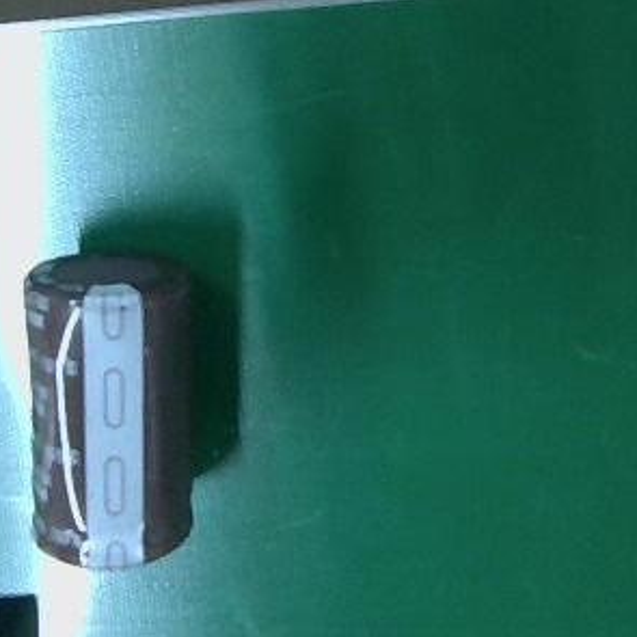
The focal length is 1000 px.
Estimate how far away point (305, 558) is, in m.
0.200
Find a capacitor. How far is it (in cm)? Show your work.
Pixel: (109, 314)
Endpoints: (106, 255), (110, 568)
Size in the image = √((110 − 106)² + (568 − 255)²) = 313 px
Actual size ≈ 5.6 cm
Distance from the camera = focal length × actual size / size in the image = 1000 × 5.6 / 313 = 17.9 cm
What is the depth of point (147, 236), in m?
0.190
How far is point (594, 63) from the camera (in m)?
0.170
